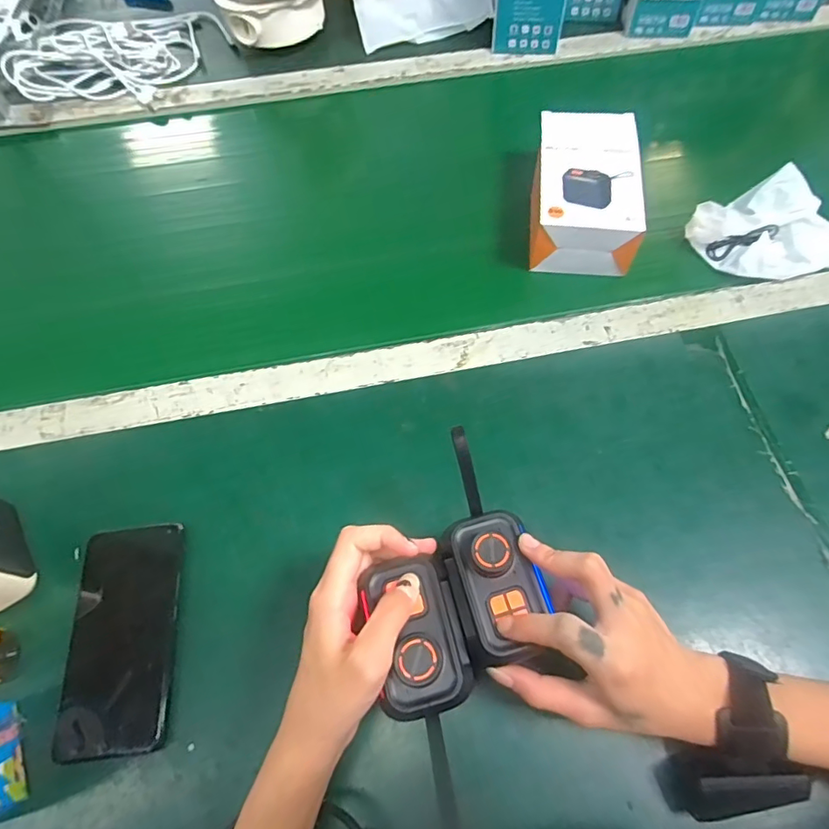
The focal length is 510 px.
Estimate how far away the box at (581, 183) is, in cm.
52.8
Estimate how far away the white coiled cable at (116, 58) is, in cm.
66.1
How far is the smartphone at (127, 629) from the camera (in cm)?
37.0
